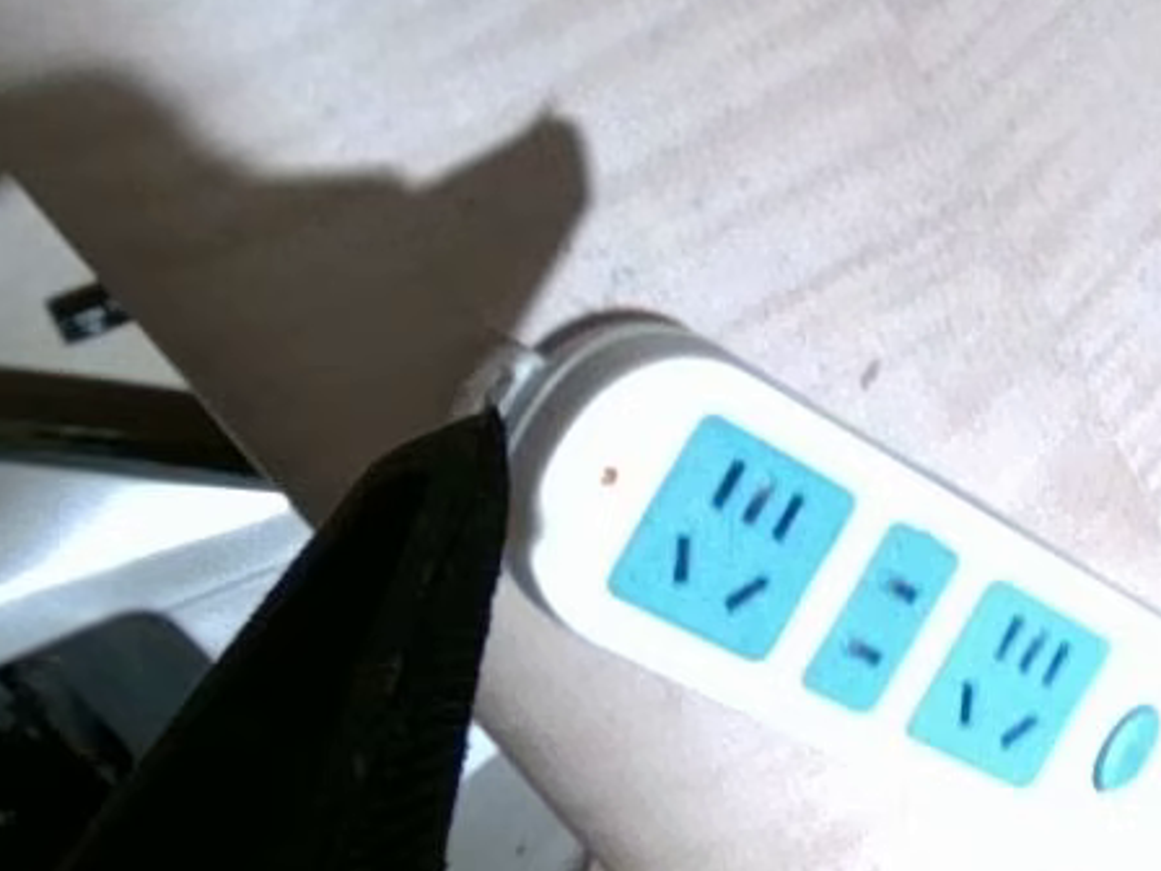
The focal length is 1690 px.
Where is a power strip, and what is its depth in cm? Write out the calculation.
Pixel: (742, 548)
Edges: (877, 759), (1015, 527)
Size in the image = √((1015 - 877)² + (759 - 527)²) = 270 px
Real size ≈ 4.8 cm
Distance = focal length · real size / size in the image = 1690 · 4.8 / 270 = 30.0 cm
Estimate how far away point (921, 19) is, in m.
0.29
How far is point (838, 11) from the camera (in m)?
0.29
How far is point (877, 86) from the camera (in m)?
0.30
